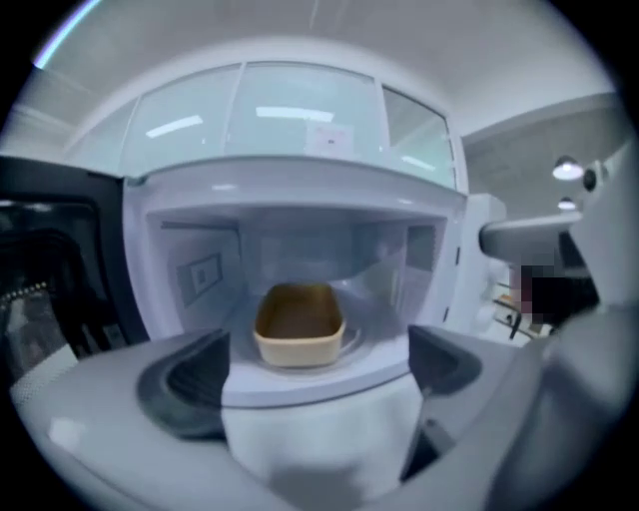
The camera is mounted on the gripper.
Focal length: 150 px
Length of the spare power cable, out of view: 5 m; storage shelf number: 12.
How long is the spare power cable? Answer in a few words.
5 m

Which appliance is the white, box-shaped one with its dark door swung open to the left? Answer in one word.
Microwave

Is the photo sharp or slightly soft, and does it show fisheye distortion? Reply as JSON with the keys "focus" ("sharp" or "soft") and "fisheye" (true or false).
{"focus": "soft", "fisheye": true}

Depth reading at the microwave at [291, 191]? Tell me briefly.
The distance from the camera to the microwave at [291, 191] is 9.3 cm.

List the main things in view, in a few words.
Open microwave, tan container, gripper jaws, glass panels, hanging lamps

